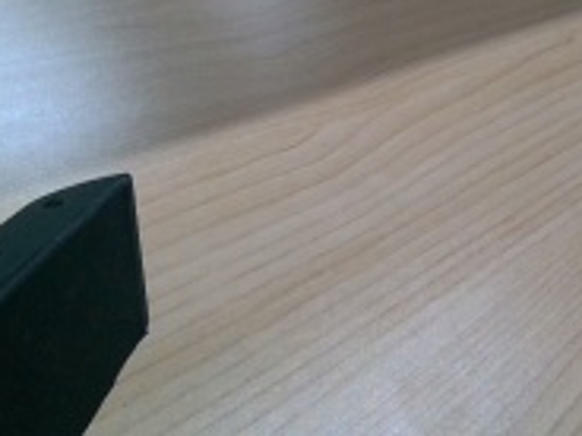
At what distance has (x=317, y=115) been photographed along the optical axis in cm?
25.5

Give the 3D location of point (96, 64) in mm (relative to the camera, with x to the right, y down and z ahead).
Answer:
(-72, -58, 267)

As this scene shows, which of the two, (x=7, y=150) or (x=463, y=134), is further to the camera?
(x=463, y=134)

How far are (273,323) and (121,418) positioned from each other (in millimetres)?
42

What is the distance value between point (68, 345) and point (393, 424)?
0.327ft

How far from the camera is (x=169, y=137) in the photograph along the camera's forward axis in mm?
237

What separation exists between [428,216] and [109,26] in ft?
0.521

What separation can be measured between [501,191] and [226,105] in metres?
0.104

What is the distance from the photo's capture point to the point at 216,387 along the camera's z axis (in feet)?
0.550

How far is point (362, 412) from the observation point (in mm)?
165

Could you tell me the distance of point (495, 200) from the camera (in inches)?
8.87

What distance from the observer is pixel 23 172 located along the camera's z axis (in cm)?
21.9

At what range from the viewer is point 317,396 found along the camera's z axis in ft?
0.549

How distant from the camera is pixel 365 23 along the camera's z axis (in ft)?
1.033

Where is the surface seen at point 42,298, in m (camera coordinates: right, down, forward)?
(-0.026, 0.008, 0.078)

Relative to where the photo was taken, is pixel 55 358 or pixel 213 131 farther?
pixel 213 131

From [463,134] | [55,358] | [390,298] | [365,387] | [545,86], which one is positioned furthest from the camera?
[545,86]

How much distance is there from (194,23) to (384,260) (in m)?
0.153

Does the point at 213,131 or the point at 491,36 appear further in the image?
the point at 491,36

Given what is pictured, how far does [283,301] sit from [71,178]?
7.9 cm

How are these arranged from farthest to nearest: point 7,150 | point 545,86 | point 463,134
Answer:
point 545,86
point 463,134
point 7,150

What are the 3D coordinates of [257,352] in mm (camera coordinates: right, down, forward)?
(-7, 33, 176)

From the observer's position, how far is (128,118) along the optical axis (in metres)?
0.243
